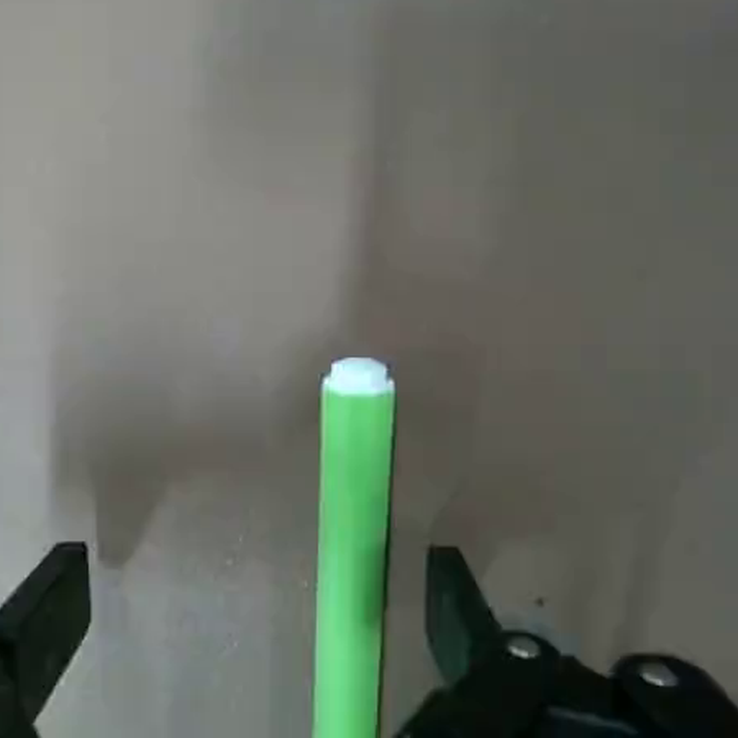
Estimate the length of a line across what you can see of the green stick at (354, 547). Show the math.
True span ≈ 1.6 cm
Edge pixels: (319, 547), (388, 548)
Span in pixels = sqrt((388 - 319)^2 + (548 - 547)^2) = 69 px
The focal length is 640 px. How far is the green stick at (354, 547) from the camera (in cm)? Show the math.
Distance = focal length * true span / span in pixels = 640 * 1.6 / 69 = 14.8 cm
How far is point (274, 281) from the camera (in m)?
0.142
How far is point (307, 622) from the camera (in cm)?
15.4
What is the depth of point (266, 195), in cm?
13.9
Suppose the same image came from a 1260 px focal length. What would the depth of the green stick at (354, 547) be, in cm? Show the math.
Distance = focal length * true span / span in pixels = 1260 * 1.6 / 69 = 29.2 cm
